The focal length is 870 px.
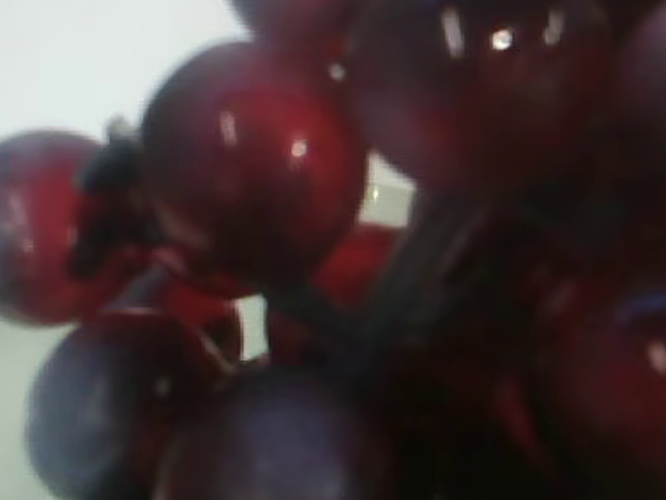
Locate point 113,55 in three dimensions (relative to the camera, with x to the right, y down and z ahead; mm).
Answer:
(-94, -83, 367)

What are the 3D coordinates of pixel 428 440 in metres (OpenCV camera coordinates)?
(0.010, 0.021, 0.097)

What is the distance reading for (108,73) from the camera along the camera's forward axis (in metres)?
0.361

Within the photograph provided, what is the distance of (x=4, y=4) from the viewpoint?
38.5 centimetres

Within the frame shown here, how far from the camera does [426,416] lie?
10.1cm

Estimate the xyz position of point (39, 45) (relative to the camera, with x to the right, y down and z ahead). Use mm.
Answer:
(-127, -89, 370)

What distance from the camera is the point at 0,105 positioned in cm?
35.0

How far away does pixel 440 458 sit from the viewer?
9.4cm

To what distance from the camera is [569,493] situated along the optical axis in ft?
0.274

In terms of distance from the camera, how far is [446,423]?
0.326ft

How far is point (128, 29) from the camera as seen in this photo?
377mm

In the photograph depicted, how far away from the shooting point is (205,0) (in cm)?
38.9
